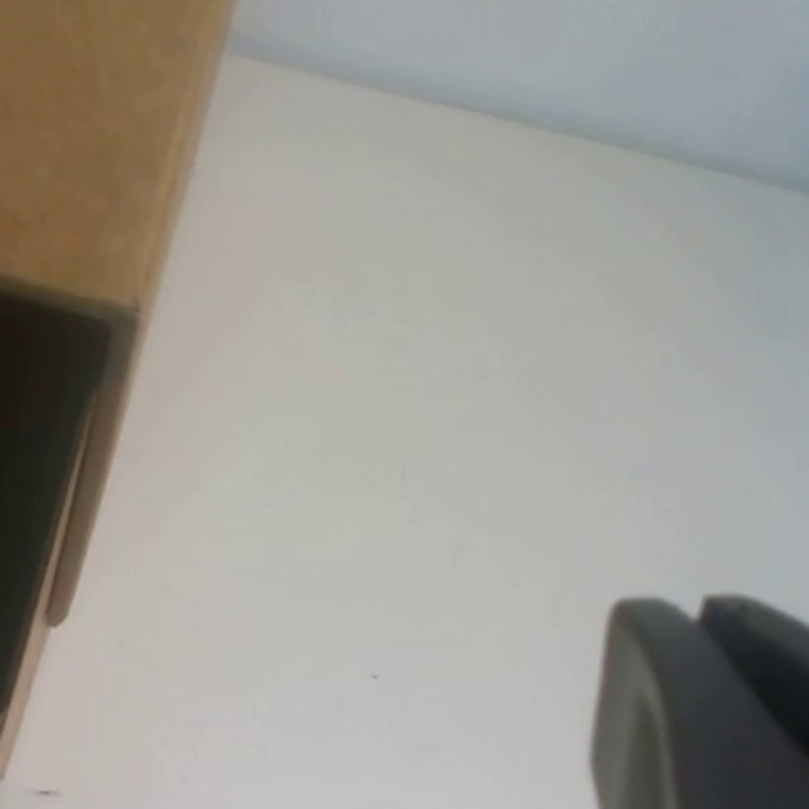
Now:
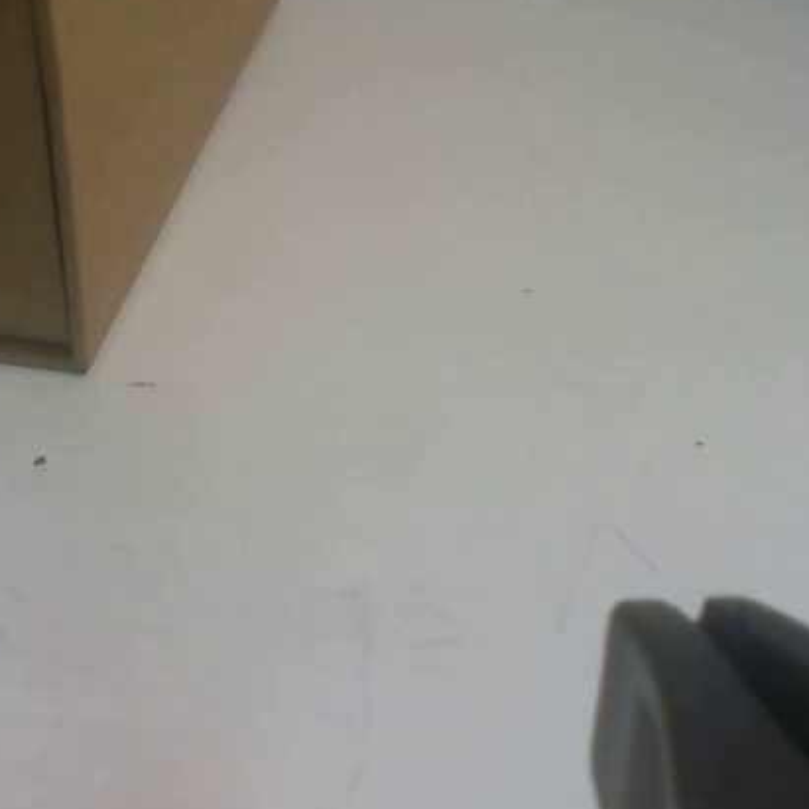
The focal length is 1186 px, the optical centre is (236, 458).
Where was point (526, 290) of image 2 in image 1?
[384, 694]
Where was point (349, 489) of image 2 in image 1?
out of view
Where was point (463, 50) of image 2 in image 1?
[368, 296]
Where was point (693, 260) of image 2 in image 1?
[520, 662]
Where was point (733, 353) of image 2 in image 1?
[531, 796]
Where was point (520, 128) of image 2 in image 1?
[405, 442]
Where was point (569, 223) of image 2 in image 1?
[429, 598]
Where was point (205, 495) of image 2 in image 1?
out of view
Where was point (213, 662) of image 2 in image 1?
out of view
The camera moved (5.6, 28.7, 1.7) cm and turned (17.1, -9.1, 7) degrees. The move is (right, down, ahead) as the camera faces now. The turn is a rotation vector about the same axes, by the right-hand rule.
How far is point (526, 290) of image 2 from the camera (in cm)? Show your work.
Same point in image 1: (384, 694)
Lens distortion: small
Corrected for the turn = (384, 694) rotated by (-17.1, 9.1, -7) degrees = (667, 1079)
Disparity in y = 1079 - 290 = 789 px
Pixels from centre = 1079 - 458 = 621 px
Depth = (focal length × move down - pixels from centre × move ahead) / disparity = (1186 × 28.7 - 621 × 1.7) / 789 = (34038.2 - 1055.7) / 789 = 32982.5 / 789 = 41.8 cm
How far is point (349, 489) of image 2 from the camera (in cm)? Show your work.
Same point in image 1: out of view, so can't triangulate
Estimated depth ≈ 33.7 cm
